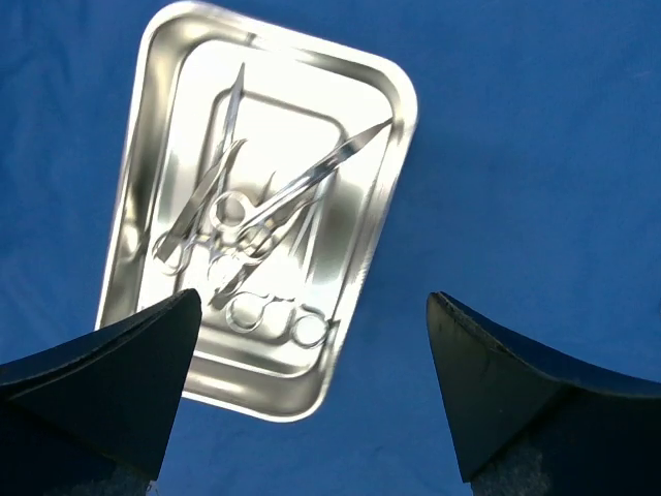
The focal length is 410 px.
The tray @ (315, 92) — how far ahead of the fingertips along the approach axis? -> 6.7 in
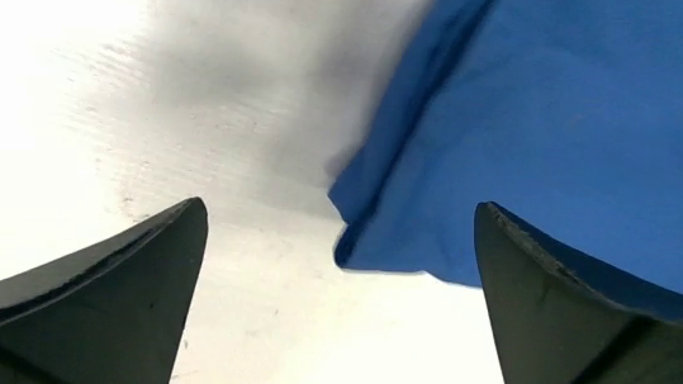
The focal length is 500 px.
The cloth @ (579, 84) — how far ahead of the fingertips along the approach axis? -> 2.5 in
